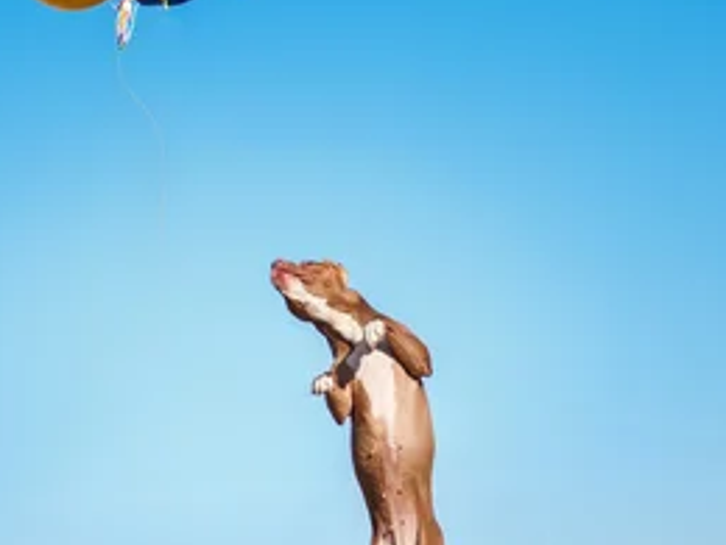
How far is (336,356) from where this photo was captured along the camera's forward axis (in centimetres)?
975

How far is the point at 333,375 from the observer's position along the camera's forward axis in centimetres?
964

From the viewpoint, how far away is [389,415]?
31.2 feet

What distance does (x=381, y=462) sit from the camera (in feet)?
30.9

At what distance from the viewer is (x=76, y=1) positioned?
9867 mm

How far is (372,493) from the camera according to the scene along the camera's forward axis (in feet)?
31.2

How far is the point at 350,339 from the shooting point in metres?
9.73

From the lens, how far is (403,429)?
9492 mm
